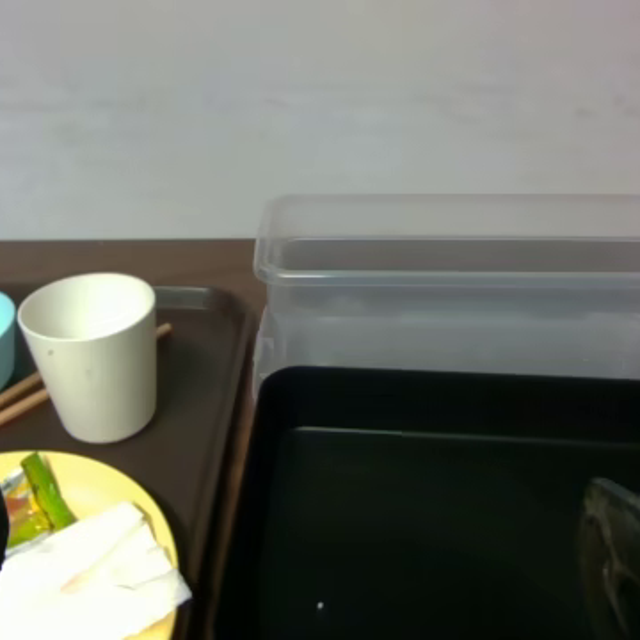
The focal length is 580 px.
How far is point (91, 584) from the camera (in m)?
0.24
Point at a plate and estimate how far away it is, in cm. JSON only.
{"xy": [96, 486], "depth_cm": 30.8}
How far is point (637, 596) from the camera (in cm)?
8.0
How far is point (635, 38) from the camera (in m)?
0.52
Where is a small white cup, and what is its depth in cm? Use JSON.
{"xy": [84, 345], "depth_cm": 29.8}
